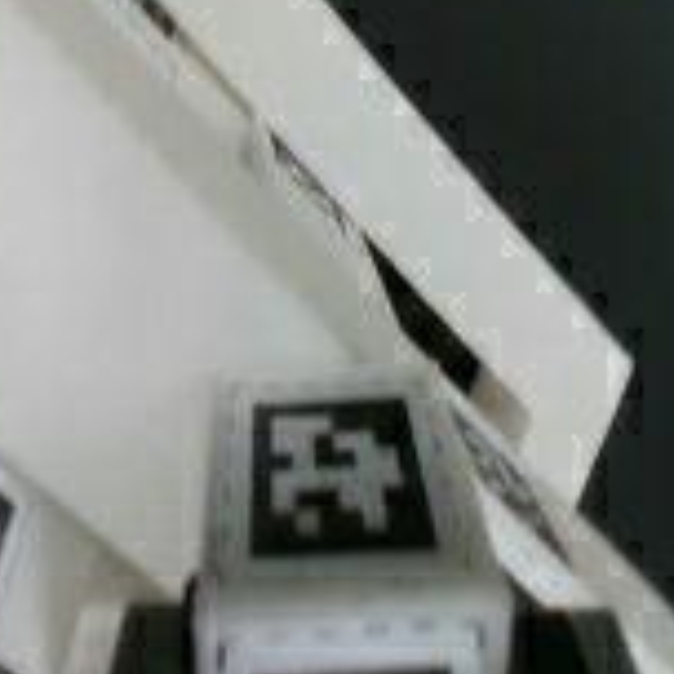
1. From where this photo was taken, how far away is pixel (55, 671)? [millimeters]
roughly 177 millimeters
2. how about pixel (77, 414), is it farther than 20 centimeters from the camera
no
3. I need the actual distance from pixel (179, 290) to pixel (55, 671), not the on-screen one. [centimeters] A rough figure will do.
roughly 11 centimeters
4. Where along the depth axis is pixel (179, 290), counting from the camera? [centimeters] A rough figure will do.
roughly 9 centimeters
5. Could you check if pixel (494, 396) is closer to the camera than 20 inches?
yes
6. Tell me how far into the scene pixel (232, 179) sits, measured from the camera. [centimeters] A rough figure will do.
roughly 10 centimeters
